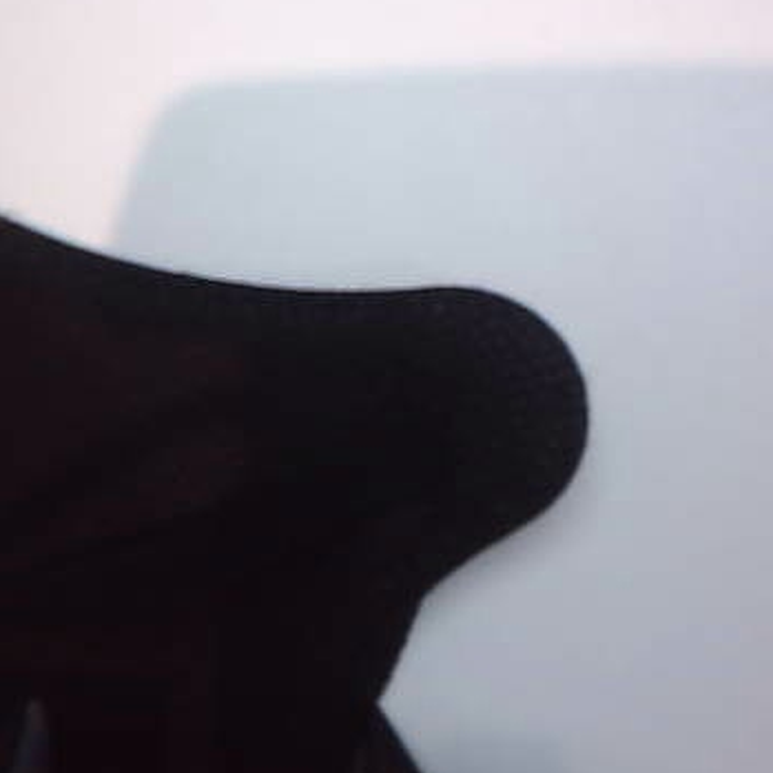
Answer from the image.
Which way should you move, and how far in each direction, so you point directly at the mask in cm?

left: 2.1, then up: 1.4

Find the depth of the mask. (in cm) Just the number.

10.7

